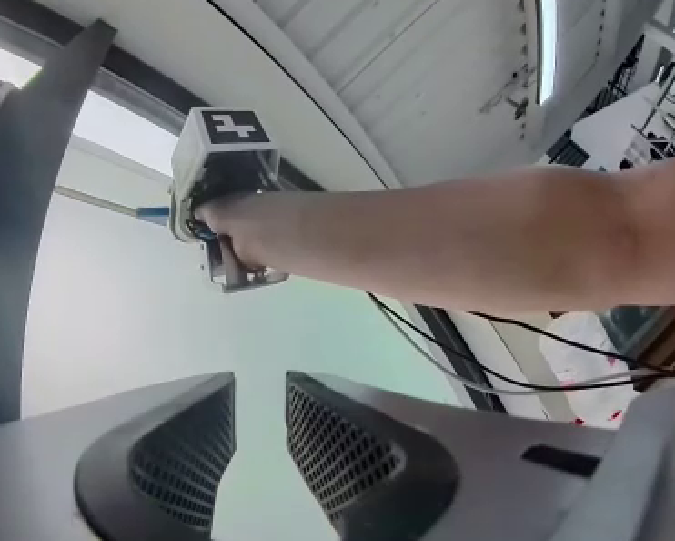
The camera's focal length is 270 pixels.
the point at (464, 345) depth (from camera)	2.26m.
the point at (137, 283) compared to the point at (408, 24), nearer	The point at (137, 283).
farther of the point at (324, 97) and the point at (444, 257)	The point at (324, 97).
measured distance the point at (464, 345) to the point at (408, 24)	2.28m.
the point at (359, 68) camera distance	1.40m.
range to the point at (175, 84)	0.73m.
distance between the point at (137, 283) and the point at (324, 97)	1.29m.
